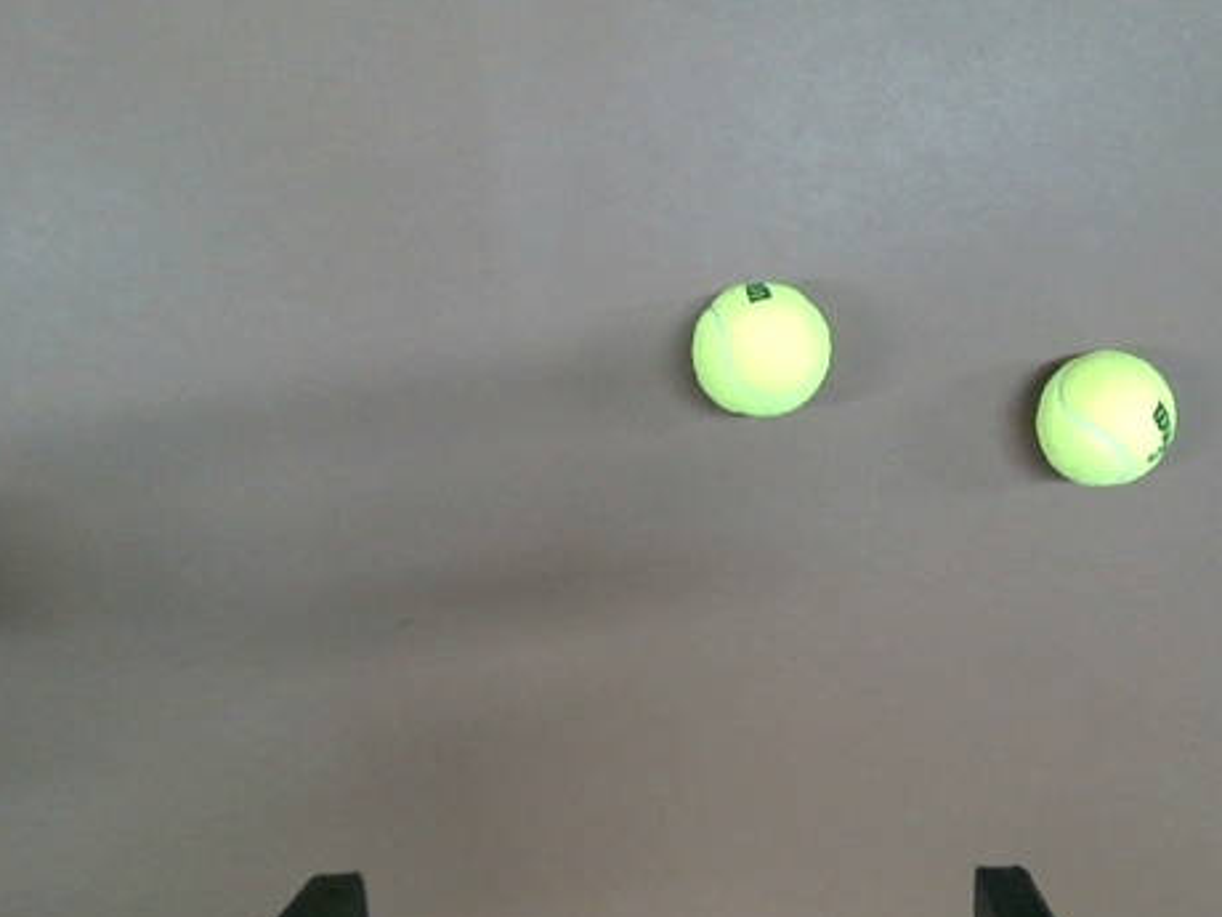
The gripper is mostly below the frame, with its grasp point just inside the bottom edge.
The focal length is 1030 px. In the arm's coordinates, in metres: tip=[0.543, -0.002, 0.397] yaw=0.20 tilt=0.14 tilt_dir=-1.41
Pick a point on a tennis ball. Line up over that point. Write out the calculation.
Tennis ball: pixel (1109, 407)
Where the gripper would land: (715, 431)
Gap right in the picture ~ 0.192 m
Gap up in the picture ~ 0.020 m
Picture right, in the arm's axes = (cos(yaw), sin(yaw)) = (cos(0.20), sin(0.20)) = (0.980, 0.199)
Picture up, in the arm's axes = (-sin(yaw), cos(yaw)) = (-0.199, 0.980)
Move = gap right * picture right + gap up * picture up = 0.192 * (0.980, 0.199) + 0.020 * (-0.199, 0.980) = (0.184, 0.058) m
New position = tip + move = (0.543, -0.002) + (0.184, 0.058) = (0.727, 0.056) m
Distance to move = sqrt(0.184**2 + 0.058**2) = 0.193 m
Lined up to begin with (within 0.02 m)? 0.193 >= 0.02, so no
